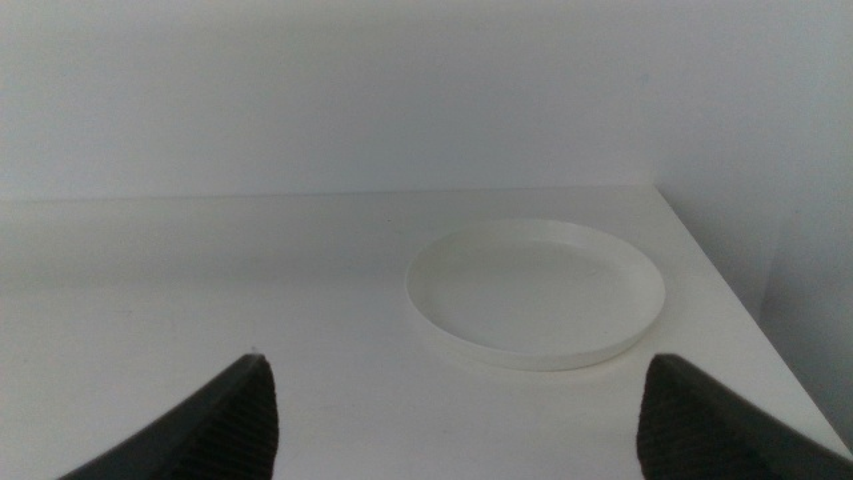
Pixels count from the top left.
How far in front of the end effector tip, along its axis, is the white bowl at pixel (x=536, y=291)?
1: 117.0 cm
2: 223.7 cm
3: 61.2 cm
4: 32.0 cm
4
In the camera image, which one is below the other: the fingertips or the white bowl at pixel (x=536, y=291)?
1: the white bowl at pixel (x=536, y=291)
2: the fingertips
2
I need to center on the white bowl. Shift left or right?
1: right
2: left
1
